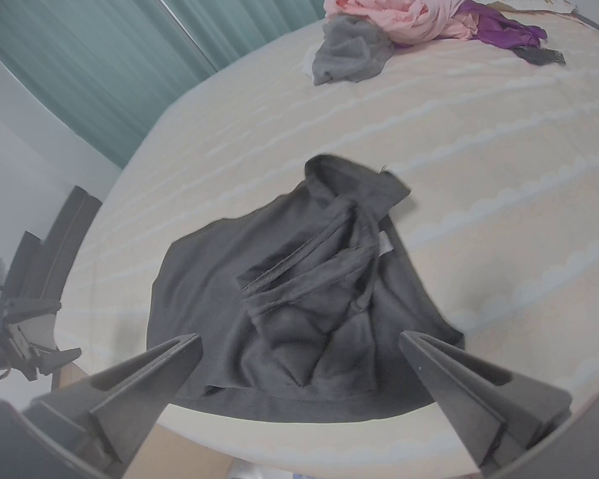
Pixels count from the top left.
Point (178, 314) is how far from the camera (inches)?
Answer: The depth is 8 inches.
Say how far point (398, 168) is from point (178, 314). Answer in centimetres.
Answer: Around 28 centimetres.
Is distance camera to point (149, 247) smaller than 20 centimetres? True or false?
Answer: false
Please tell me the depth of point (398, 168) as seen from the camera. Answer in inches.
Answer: 8 inches.
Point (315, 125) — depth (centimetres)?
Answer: The camera is 30 centimetres from point (315, 125).
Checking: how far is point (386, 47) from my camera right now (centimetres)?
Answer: That's 31 centimetres.
